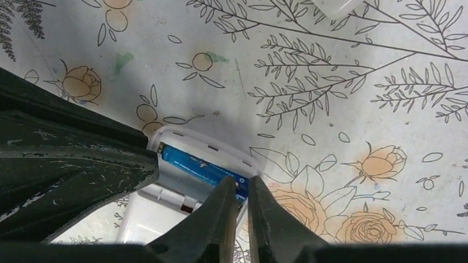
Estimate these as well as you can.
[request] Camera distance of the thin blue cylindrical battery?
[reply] 0.154m
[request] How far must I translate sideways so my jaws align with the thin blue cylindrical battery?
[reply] left 0.018m
